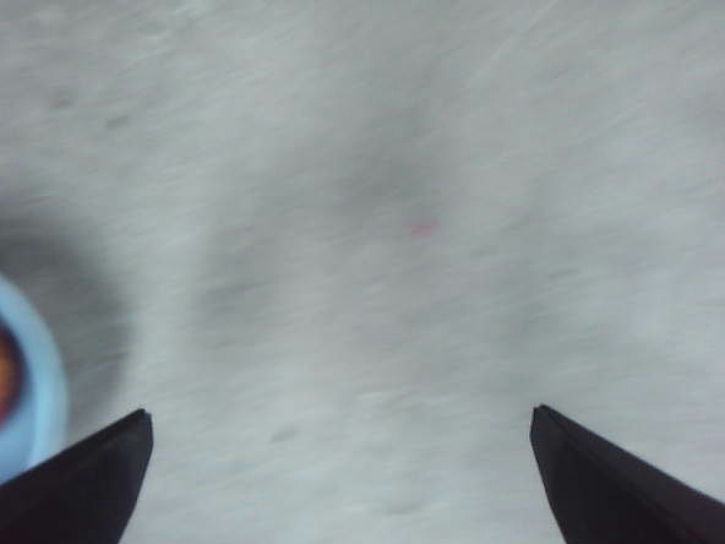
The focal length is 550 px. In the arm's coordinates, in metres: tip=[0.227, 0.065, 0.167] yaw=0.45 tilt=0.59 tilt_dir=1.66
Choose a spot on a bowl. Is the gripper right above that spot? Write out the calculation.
Bowl: pixel (32, 431)
Going straight down, the gripper lands at: (270, 406)
Gap right in the image ≈ -0.096 m
Gap up in the image ≈ -0.009 m
Image right, in the arm's axes = (cos(yaw), sin(yaw)) = (cos(0.45), sin(0.45)) = (0.900, 0.435)
Image up, in the arm's axes = (-sin(yaw), cos(yaw)) = (-0.435, 0.900)
Move = gap right * image right + gap up * image up = -0.096 * (0.900, 0.435) + (-0.009) * (-0.435, 0.900) = (-0.082, -0.050) m
New position = tip + move = (0.227, 0.065) + (-0.082, -0.050) = (0.145, 0.015) m
Distance to move = sqrt((-0.082)^2 + (-0.050)^2) = 0.096 m
Lined up (within 0.02 m)? 0.096 >= 0.02, so no
